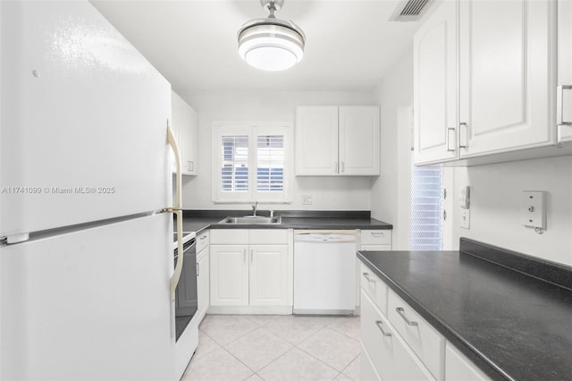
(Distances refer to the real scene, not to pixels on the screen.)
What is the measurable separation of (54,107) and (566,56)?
1.25 meters

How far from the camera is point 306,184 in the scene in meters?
3.14

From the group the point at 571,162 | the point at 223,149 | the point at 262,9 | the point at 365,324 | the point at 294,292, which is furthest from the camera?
the point at 223,149

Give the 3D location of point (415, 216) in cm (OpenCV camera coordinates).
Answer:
(125, 25, 249)

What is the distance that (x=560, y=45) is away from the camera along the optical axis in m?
0.69

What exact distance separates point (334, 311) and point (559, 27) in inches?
95.4

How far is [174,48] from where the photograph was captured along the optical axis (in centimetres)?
215

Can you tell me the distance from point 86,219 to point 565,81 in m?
1.29

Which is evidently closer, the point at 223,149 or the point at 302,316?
the point at 302,316

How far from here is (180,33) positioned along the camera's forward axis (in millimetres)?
1943

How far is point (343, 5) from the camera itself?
1638 mm

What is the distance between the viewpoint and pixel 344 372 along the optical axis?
1.73 meters

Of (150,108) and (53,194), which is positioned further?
(150,108)

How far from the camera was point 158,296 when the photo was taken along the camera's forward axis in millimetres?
1037

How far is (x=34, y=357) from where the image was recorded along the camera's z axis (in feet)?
1.71

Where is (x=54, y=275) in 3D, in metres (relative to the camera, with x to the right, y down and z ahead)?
(-0.50, 0.18, 0.56)

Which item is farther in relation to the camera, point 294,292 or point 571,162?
point 294,292

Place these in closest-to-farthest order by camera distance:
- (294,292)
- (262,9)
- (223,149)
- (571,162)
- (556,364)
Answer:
(556,364) < (571,162) < (262,9) < (294,292) < (223,149)

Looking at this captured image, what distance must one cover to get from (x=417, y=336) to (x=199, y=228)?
1842 millimetres

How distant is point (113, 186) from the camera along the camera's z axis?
0.76 meters

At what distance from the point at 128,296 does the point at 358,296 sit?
84.2 inches

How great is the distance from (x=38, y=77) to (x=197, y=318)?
1.95 meters

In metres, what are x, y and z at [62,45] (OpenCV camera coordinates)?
(-0.50, -0.32, 0.58)
